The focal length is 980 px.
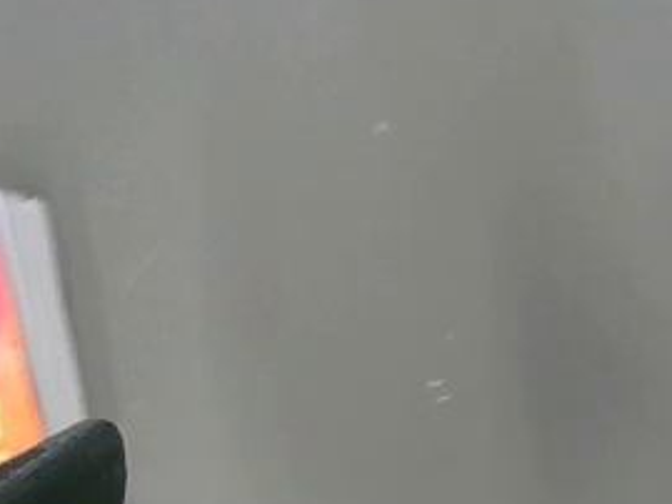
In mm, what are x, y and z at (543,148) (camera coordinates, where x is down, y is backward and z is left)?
(-31, -291, -62)

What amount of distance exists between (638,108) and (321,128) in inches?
4.02

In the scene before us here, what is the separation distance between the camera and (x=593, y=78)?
28.8cm

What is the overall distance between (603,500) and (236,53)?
0.190 m

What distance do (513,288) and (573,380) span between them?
3.3 cm

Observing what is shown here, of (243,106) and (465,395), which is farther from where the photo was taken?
(243,106)

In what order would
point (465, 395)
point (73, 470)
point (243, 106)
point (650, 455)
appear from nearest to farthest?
point (73, 470), point (650, 455), point (465, 395), point (243, 106)

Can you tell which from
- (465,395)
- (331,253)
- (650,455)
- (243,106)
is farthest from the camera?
(243,106)

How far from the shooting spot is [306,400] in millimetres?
311

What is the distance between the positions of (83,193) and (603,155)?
184 millimetres

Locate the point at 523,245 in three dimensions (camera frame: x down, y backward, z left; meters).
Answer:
(-0.002, -0.289, -0.056)

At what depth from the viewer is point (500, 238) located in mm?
292

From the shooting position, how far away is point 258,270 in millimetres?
325

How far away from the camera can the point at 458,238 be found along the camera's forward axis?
298 millimetres

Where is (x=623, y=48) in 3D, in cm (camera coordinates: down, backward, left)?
(-6.0, -28.5, -8.5)

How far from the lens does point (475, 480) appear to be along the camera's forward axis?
0.284m

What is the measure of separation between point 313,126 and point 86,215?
0.092 m

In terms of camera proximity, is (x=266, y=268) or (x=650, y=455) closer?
(x=650, y=455)

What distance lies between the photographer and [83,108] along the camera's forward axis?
0.366m

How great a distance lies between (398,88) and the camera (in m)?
0.314

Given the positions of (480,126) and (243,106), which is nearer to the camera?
(480,126)

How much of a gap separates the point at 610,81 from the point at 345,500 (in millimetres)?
150

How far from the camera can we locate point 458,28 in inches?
12.16
